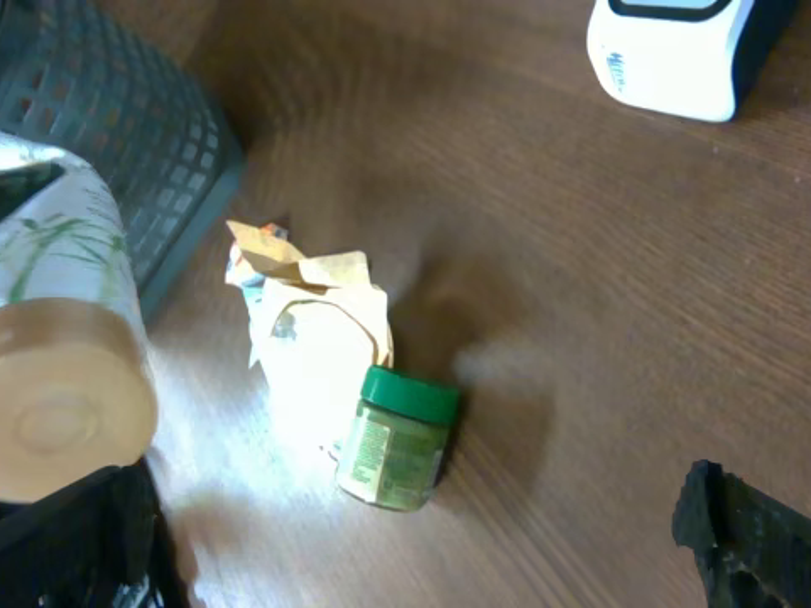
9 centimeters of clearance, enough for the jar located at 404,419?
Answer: yes
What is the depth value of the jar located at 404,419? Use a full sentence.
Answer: From where the picture was taken, the jar located at 404,419 is about 35 centimeters away.
